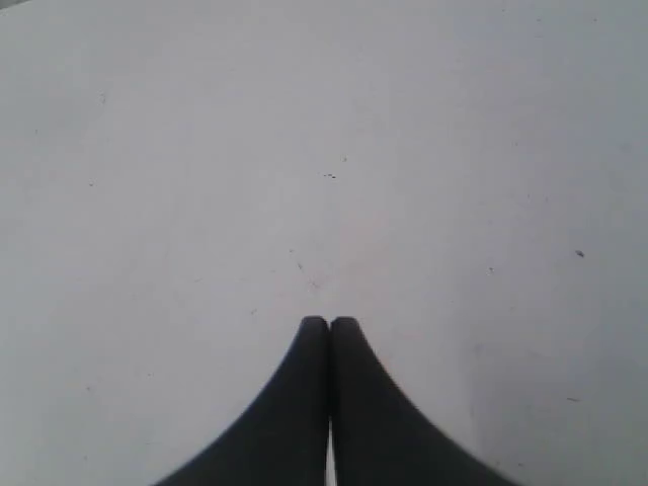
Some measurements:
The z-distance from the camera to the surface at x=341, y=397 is 83 mm.
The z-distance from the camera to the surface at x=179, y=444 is 233 mm.
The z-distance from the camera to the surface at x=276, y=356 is 247 mm.
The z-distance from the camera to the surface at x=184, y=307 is 277 mm.
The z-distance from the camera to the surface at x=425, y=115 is 323 mm.
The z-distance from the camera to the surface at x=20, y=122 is 448 mm.
